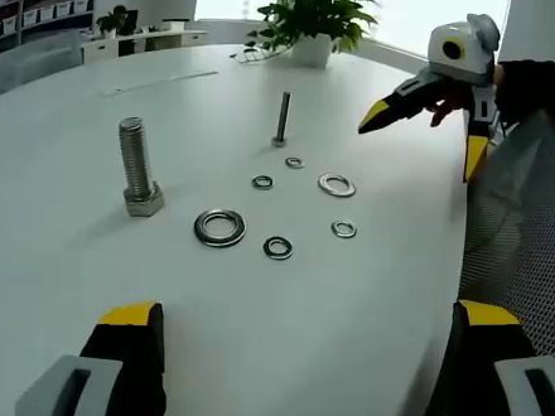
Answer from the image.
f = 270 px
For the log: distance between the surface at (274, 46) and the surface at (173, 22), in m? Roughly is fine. Somewhere around 3.13 meters.
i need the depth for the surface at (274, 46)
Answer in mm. It's about 750 millimeters away.
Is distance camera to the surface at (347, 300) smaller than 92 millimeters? No.
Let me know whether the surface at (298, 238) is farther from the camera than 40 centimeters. No.
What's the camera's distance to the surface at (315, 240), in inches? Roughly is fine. It's roughly 7 inches from the lens.
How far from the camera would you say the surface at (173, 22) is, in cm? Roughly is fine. Maybe 274 centimeters.
